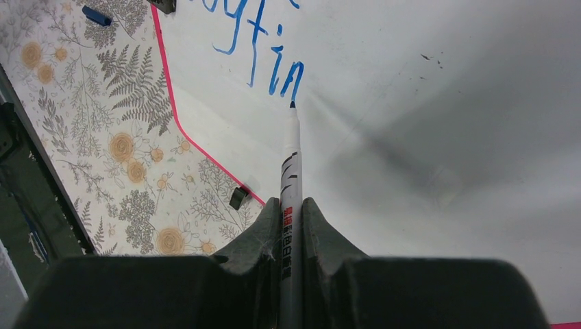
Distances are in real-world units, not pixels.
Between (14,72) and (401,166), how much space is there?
0.579 meters

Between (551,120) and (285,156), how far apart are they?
0.361 ft

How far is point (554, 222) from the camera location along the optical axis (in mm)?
136

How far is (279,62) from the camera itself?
18.2 centimetres

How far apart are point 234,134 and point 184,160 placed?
13.5 centimetres

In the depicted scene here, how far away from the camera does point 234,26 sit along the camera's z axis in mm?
187

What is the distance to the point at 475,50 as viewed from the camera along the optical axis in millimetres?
115

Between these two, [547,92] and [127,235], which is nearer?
[547,92]

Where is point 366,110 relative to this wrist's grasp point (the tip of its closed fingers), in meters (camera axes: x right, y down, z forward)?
(0.041, -0.050, 0.015)

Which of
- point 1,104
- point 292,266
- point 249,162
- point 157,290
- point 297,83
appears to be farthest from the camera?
point 1,104

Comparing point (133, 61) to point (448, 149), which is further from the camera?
point (133, 61)

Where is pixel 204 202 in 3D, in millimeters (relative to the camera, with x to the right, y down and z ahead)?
(-112, 43, 371)

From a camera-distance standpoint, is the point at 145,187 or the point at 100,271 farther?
the point at 145,187

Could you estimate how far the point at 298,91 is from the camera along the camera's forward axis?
0.188 m

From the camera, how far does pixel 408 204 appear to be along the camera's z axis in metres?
0.187

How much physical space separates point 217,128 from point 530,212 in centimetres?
24.6

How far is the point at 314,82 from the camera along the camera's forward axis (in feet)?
0.576

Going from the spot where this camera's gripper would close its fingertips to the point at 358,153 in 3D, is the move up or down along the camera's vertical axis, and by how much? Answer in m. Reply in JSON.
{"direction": "up", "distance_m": 0.027}

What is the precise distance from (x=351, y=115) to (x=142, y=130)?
1.065 feet

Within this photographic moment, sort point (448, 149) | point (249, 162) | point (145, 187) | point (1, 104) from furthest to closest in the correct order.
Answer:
point (1, 104)
point (145, 187)
point (249, 162)
point (448, 149)

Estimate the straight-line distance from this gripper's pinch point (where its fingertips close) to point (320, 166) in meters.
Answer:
0.078

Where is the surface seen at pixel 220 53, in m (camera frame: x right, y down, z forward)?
(-0.053, -0.082, 0.212)

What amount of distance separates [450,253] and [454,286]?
184mm

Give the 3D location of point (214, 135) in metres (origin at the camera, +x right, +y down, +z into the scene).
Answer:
(-0.081, -0.033, 0.304)

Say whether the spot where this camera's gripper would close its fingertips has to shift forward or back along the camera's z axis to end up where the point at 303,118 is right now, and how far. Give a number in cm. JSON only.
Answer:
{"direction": "forward", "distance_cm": 5.2}

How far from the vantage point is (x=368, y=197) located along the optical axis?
208mm

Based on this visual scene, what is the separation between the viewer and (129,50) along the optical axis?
1.311 feet
